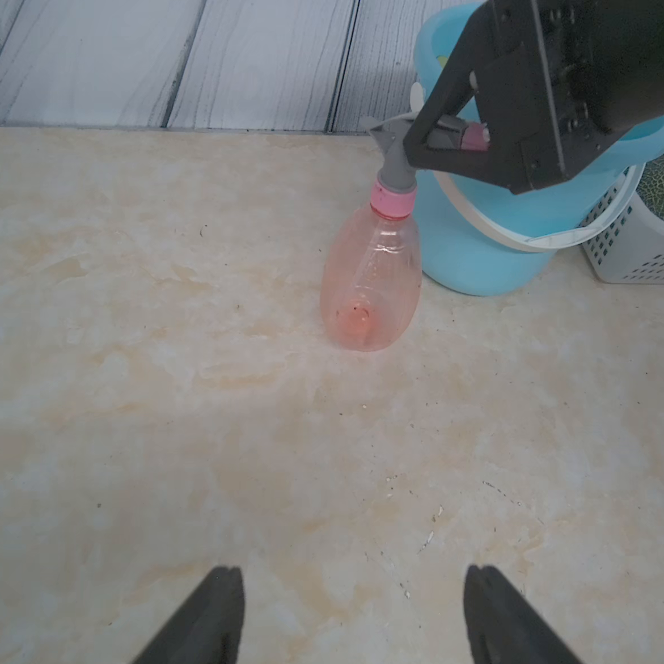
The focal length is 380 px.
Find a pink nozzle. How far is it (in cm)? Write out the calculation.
Pixel: (392, 204)
Opposite edges: (370, 196), (413, 205)
Size in the image = sqrt((413 - 370)^2 + (205 - 196)^2) = 44 px
Physical size ≈ 2.8 cm
Distance from the camera = focal length * physical size / size in the image = 380 * 2.8 / 44 = 24.2 cm
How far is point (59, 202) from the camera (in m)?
0.41
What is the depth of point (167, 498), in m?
0.28
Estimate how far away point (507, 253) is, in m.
0.34
